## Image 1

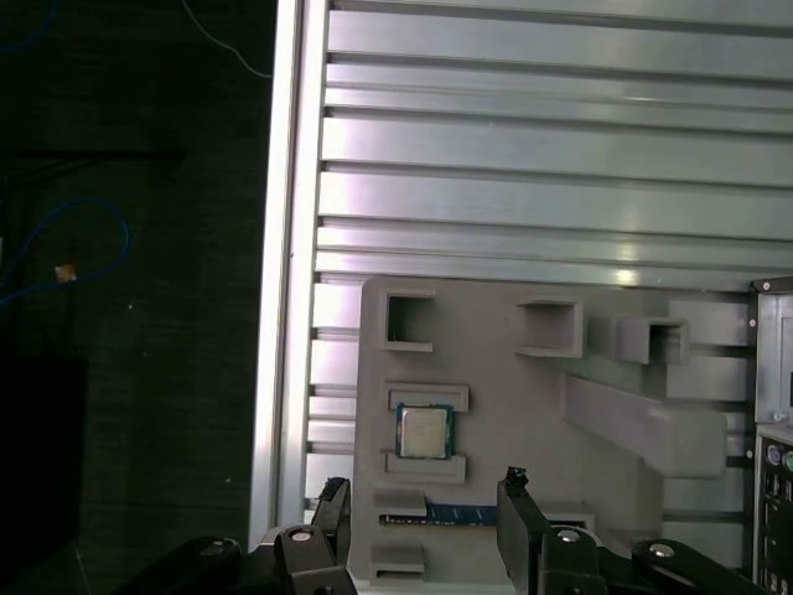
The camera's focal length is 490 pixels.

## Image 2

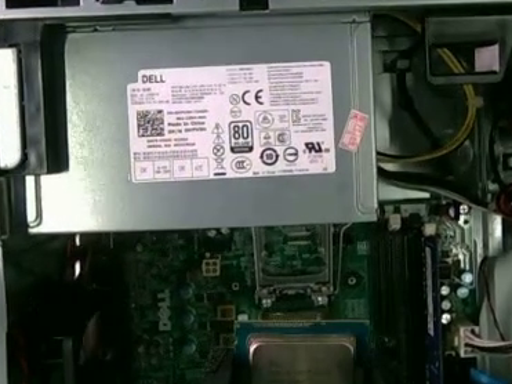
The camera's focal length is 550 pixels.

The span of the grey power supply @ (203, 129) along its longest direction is 114 millimetres.
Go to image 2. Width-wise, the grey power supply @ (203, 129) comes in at 79 millimetres.
